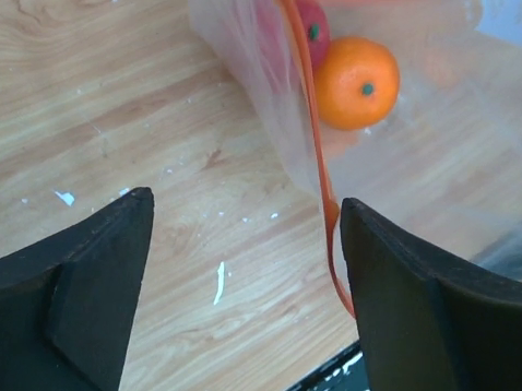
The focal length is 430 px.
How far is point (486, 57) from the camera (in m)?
0.445
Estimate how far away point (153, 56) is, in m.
0.341
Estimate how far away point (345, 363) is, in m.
0.378
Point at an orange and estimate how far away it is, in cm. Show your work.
Pixel: (357, 75)
Endpoints: (357, 37), (357, 129)
Size in the image = 129 − 37 = 92 px
True size ≈ 7.2 cm
Depth = focal length × true size ÷ size in the image = 430 × 7.2 ÷ 92 = 33.7 cm
